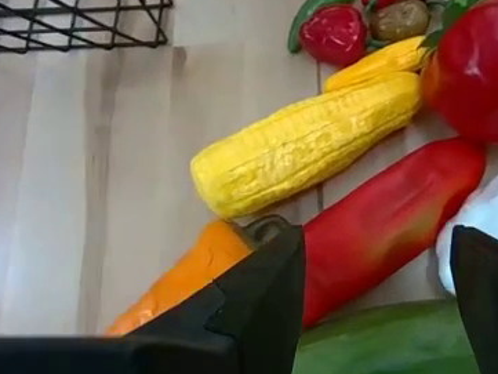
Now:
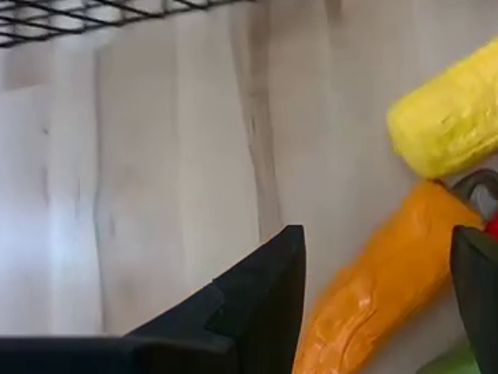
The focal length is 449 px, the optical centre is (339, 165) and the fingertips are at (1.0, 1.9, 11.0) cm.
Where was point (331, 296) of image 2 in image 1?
[124, 316]
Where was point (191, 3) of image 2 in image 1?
[50, 44]
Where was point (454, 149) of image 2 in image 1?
[237, 195]
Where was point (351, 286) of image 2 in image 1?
[140, 309]
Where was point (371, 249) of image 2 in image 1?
[165, 277]
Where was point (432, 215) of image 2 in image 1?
[214, 250]
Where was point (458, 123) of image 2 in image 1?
[241, 174]
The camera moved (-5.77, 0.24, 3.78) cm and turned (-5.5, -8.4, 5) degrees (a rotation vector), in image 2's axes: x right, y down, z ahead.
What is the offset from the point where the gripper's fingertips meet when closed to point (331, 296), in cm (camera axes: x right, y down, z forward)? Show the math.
In image 1: (124, 316)
Lens distortion: small
With the camera's turn undone = (124, 316) rotated by (5.5, 8.4, -5) degrees = (215, 277)
Parallax in x = 215 − 331 = -116 px
Pixels from centre = 215 − 339 = -124 px
Depth = (focal length × move right − pixels from centre × move ahead) ÷ parallax = (449 × (-5.77) − (-124) × 3.78) ÷ (-116) = (-2590.73 − (-468.72)) ÷ (-116) = -2122.01 ÷ (-116) = 18.3 cm
Right of the camera = (x − centre x) × depth ÷ focal length = (331 − 339) × 18.3 ÷ 449 = -0.3 cm
Down from the camera = (y − centre y) × depth ÷ focal length = (296 − 165) × 18.3 ÷ 449 = 5.3 cm
From the fingertips = (right, down, depth) − fingertips = (-0.3, 5.3, 18.3) − (1.0, 1.9, 11.0) = (-1.3, 3.4, 7.3) cm
Is that point where the fingertips would close? no
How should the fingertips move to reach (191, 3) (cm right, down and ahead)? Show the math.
In image 1: (50, 44)
Lens distortion: small
With the camera's turn undone = (50, 44) rotated by (5.5, 8.4, -5) degrees = (119, 30)
Parallax in x = 119 − 191 = -72 px
Pixels from centre = 119 − 339 = -220 px
Depth = (focal length × move right − pixels from centre × move ahead) ÷ parallax = (449 × (-5.77) − (-220) × 3.78) ÷ (-72) = (-2590.73 − (-831.6)) ÷ (-72) = -1759.13 ÷ (-72) = 24.4 cm
Right of the camera = (x − centre x) × depth ÷ focal length = (191 − 339) × 24.4 ÷ 449 = -8.0 cm
Down from the camera = (y − centre y) × depth ÷ focal length = (3 − 165) × 24.4 ÷ 449 = -8.8 cm
From the fingertips = (right, down, depth) − fingertips = (-8.0, -8.8, 24.4) − (1.0, 1.9, 11.0) = (-9.0, -10.7, 13.4) cm
Is that point where the fingertips would close? no
